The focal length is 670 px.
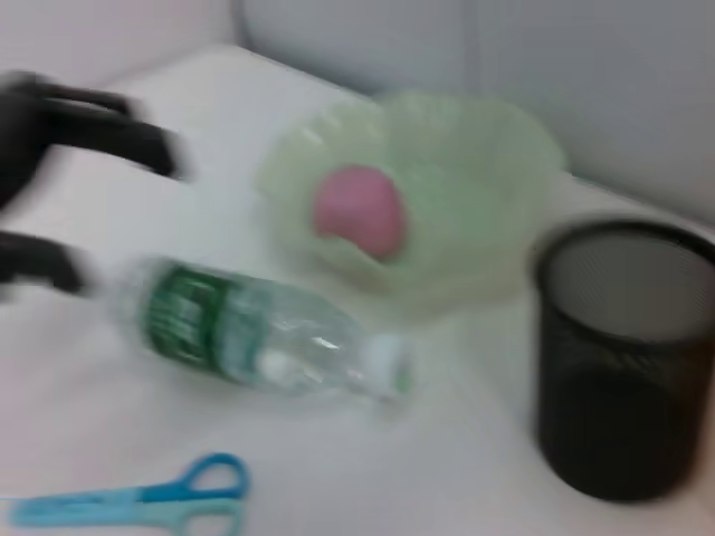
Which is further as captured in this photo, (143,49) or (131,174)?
(143,49)

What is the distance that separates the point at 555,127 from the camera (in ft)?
1.81

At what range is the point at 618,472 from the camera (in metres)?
0.31

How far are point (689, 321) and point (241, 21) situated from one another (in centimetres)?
73.0

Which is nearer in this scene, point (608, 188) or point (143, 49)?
point (608, 188)

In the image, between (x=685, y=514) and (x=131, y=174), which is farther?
(x=131, y=174)

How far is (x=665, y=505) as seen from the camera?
1.060ft

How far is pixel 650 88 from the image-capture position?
0.47m

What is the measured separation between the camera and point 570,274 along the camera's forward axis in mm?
327

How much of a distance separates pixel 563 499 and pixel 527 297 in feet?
0.51

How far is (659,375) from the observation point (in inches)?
10.50

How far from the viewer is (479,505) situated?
0.33 meters

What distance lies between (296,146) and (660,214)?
0.28 m

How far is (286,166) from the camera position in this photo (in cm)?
52.5

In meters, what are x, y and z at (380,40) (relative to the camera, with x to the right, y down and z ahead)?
(0.016, -0.232, 0.689)

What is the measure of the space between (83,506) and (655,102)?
43.8 cm

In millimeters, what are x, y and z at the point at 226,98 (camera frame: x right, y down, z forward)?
(-159, -196, 779)

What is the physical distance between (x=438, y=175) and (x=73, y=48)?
0.46 metres

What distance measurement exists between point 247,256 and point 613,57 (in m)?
0.31

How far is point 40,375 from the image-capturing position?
1.455ft

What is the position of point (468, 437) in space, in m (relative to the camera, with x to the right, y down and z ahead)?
(0.056, 0.091, 0.367)

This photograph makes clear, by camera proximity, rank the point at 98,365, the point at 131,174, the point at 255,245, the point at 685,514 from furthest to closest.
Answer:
the point at 131,174 → the point at 255,245 → the point at 98,365 → the point at 685,514

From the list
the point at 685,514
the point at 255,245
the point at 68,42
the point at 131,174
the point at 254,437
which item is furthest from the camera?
the point at 68,42
